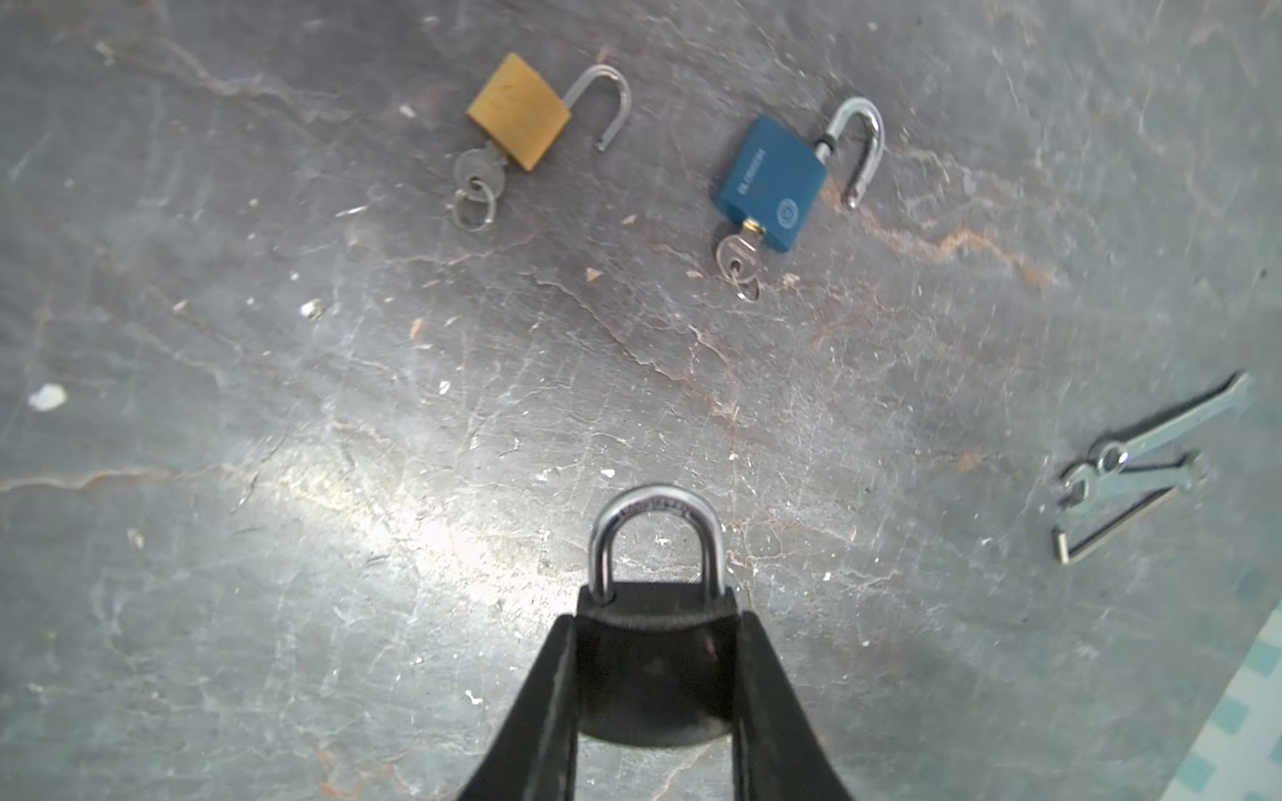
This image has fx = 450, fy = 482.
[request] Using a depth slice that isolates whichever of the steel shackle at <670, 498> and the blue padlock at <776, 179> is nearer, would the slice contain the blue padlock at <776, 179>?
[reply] no
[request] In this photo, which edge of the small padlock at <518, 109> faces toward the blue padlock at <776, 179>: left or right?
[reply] right
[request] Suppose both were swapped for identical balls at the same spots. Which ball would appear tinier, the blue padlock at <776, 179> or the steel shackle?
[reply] the blue padlock
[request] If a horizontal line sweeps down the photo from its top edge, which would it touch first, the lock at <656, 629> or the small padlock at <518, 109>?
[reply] the small padlock
